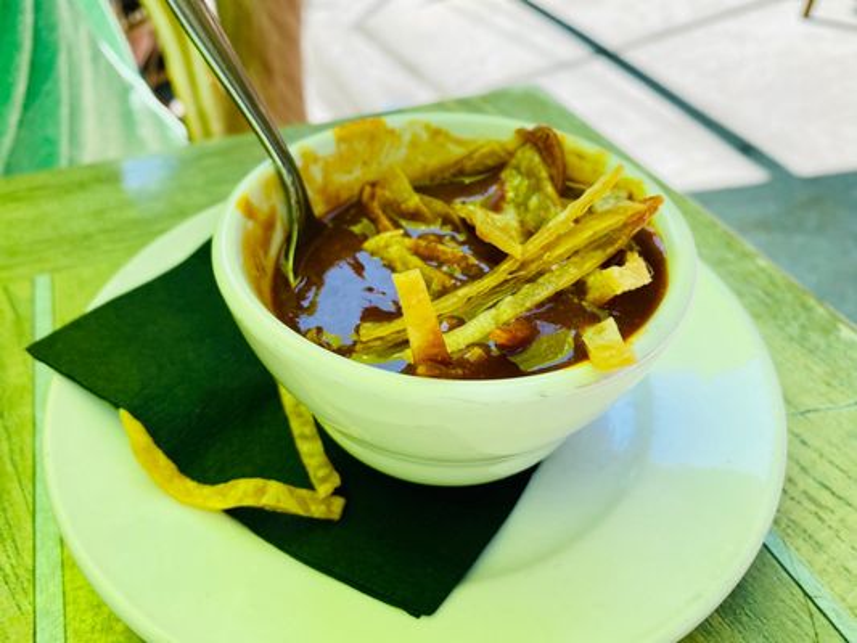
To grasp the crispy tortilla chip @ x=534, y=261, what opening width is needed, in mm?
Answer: Approximately 8 millimeters.
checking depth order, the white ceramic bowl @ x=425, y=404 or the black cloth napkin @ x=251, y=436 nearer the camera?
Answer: It looks like the white ceramic bowl is nearer.
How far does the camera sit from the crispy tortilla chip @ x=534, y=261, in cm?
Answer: The camera is 31.0 centimeters from the crispy tortilla chip @ x=534, y=261.
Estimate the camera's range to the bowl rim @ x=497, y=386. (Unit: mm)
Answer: Around 268 millimeters.
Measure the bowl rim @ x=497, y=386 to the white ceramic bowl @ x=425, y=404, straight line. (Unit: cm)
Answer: About 1.7 centimeters apart.
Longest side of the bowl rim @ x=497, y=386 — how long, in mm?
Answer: About 115 millimeters, I think.
